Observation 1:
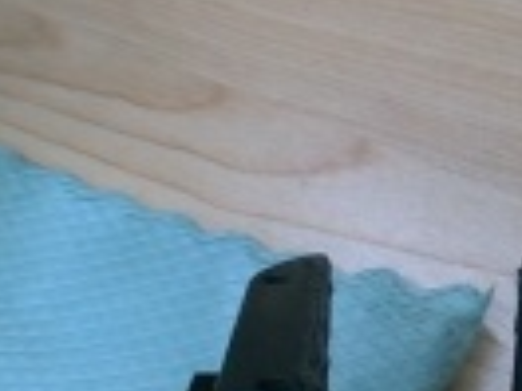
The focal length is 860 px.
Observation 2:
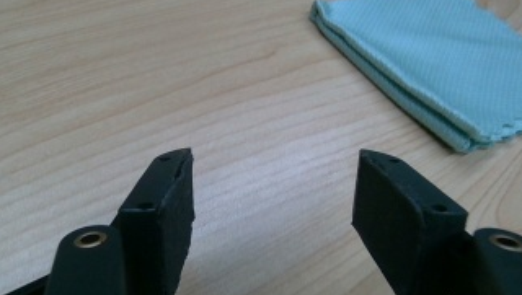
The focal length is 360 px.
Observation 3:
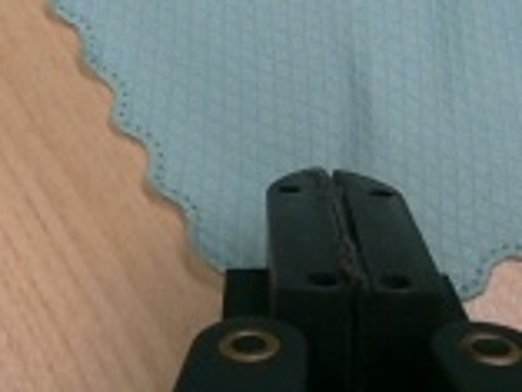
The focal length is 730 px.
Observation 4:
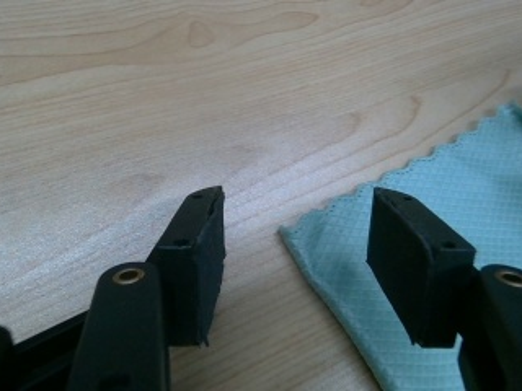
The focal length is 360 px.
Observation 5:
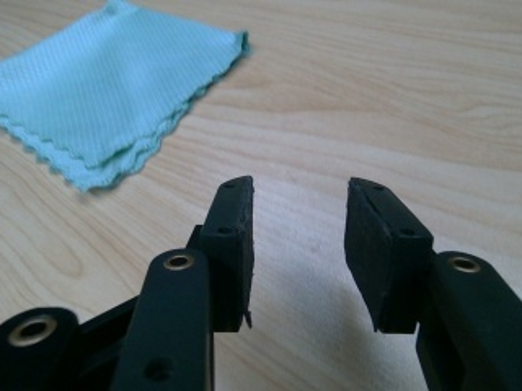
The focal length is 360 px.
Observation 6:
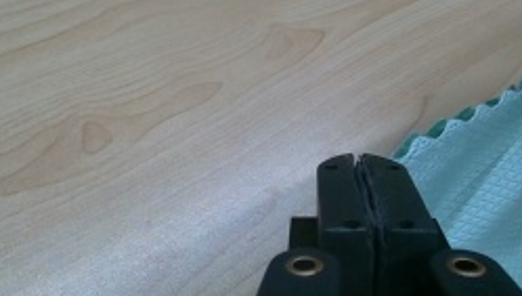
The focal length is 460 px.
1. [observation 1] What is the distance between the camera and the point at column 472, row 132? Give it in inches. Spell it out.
six inches
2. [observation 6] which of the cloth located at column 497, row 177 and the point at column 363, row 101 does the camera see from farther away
the point at column 363, row 101
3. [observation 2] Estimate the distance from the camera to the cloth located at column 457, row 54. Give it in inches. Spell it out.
nine inches
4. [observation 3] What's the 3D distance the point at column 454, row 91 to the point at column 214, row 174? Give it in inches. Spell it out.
two inches
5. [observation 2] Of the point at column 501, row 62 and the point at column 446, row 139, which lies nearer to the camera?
the point at column 446, row 139
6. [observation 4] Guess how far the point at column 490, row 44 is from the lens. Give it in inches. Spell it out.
seven inches
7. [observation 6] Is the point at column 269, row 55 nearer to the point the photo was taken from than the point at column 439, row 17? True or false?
true
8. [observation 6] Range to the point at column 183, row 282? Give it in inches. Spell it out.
six inches
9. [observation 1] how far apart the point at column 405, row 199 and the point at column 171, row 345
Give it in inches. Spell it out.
two inches
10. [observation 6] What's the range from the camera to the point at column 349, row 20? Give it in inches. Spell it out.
ten inches
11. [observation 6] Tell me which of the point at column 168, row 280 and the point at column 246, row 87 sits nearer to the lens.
the point at column 168, row 280
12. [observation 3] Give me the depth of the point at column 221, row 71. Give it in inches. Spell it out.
five inches
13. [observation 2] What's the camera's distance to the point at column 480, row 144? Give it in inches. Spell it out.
seven inches
